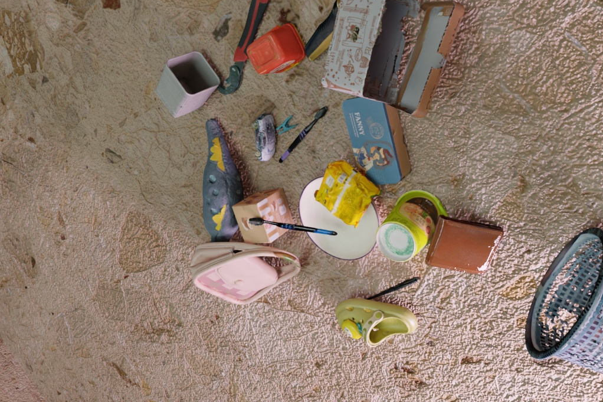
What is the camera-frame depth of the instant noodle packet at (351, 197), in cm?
103.0
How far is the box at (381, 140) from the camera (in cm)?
100.1
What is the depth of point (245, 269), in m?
1.185
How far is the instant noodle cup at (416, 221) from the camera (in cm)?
100.3
